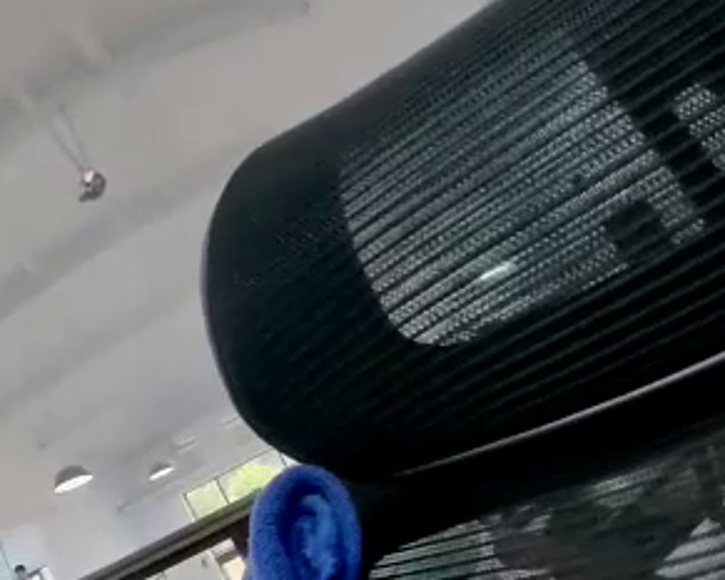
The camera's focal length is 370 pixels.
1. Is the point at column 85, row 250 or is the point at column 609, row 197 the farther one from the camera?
point at column 85, row 250
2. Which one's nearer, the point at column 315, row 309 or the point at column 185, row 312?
point at column 315, row 309
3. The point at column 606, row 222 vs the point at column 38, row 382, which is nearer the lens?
point at column 606, row 222
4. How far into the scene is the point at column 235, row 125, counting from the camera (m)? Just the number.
3.15
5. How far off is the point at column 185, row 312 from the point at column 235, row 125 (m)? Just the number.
2.38
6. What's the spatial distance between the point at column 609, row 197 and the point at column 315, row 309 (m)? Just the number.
0.08
